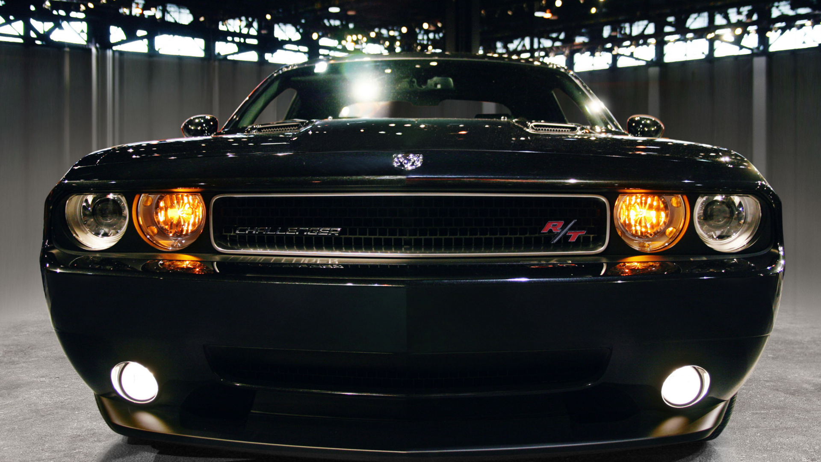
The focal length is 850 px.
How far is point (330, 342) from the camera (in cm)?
206.0
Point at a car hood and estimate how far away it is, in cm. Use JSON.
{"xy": [435, 149], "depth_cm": 217.8}
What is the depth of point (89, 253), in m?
2.229
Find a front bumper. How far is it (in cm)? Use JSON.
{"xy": [410, 336], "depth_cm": 203.3}
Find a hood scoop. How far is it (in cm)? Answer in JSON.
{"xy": [278, 127], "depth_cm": 286.6}
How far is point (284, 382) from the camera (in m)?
2.134
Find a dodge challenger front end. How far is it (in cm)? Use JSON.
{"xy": [414, 267], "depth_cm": 207.7}
